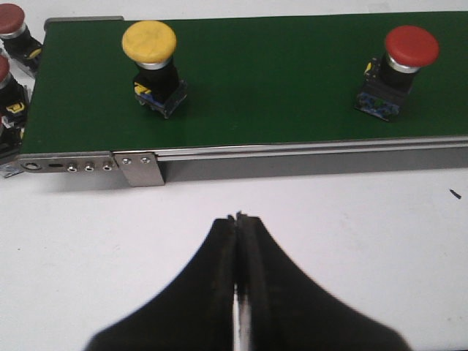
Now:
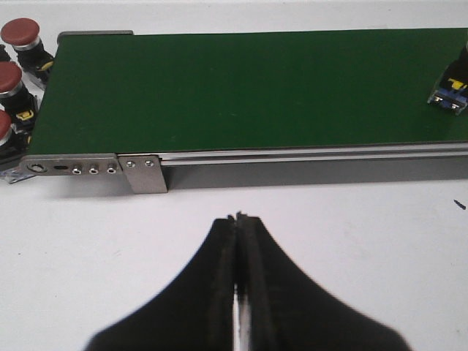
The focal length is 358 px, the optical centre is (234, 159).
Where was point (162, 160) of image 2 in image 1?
[158, 156]
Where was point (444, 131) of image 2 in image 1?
[443, 123]
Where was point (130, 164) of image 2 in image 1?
[126, 161]
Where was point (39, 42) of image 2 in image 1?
[26, 28]
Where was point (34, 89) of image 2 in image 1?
[23, 77]
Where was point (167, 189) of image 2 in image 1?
[164, 182]
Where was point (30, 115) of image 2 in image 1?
[21, 107]
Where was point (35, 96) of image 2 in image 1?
[25, 87]
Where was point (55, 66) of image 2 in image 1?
[43, 55]
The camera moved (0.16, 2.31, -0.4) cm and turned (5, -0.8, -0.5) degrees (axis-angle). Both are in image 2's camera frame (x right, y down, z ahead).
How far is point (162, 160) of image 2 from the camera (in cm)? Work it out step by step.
Match in image 1: (158, 156)
Lens distortion: small
Corrected for the turn = (158, 156) rotated by (-5, 0.8, 0.5) degrees = (163, 187)
Parallax in y = 187 - 160 = 27 px
Pixels from centre = 187 - 159 = 28 px
Depth = (focal length * move down - pixels from centre * move ahead) / parallax = (358 * 2.31 - 28 * (-0.4)) / 27 = (826.98 - (-11.2)) / 27 = 838.18 / 27 = 31.0 cm
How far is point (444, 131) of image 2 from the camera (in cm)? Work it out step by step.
Match in image 1: (443, 123)
Lens distortion: small
Corrected for the turn = (443, 123) rotated by (-5, 0.8, 0.5) degrees = (449, 156)
Parallax in y = 156 - 131 = 25 px
Pixels from centre = 156 - 159 = -3 px
Depth = (focal length * move down - pixels from centre * move ahead) / parallax = (358 * 2.31 - (-3) * (-0.4)) / 25 = (826.98 - 1.2) / 25 = 825.78 / 25 = 33.0 cm
